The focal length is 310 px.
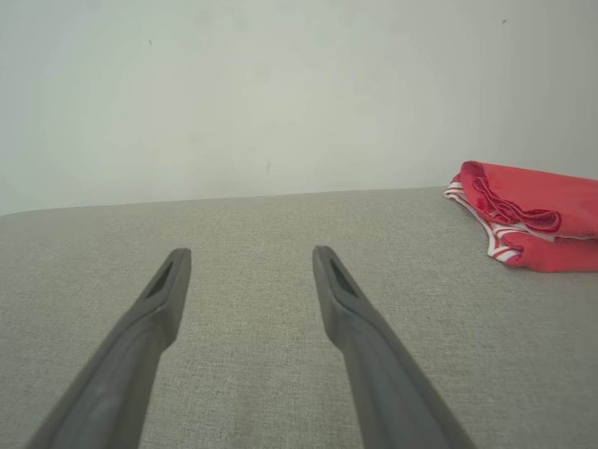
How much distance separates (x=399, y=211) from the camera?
1.227 ft

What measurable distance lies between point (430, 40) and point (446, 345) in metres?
0.484

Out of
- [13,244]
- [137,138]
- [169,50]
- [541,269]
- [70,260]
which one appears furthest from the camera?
[137,138]

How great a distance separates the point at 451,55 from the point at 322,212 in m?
0.347

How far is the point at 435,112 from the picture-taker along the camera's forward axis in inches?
21.75

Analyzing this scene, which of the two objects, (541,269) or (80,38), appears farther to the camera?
(80,38)

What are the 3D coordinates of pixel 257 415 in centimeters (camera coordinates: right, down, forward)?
(-2.4, 11.2, 17.0)

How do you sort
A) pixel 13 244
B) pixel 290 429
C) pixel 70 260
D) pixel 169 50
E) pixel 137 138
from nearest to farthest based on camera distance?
pixel 290 429
pixel 70 260
pixel 13 244
pixel 169 50
pixel 137 138

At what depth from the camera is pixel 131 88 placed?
1.876ft

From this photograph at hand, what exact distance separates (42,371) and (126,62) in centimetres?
56.0

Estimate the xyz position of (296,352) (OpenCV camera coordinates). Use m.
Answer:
(-0.002, 0.087, 0.204)

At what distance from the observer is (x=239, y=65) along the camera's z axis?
544 millimetres

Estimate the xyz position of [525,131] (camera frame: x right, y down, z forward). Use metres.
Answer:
(0.372, -0.152, 0.552)

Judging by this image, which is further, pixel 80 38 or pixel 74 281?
pixel 80 38

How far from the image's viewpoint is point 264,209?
0.408 metres

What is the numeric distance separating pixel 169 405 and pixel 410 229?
274mm

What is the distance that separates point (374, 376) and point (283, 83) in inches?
22.07

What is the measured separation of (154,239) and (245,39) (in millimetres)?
383

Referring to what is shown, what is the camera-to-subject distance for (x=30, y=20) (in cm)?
53.4

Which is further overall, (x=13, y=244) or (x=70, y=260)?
(x=13, y=244)

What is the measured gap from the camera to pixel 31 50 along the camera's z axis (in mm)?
555

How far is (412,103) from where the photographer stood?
55.0cm

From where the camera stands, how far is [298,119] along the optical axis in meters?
0.574
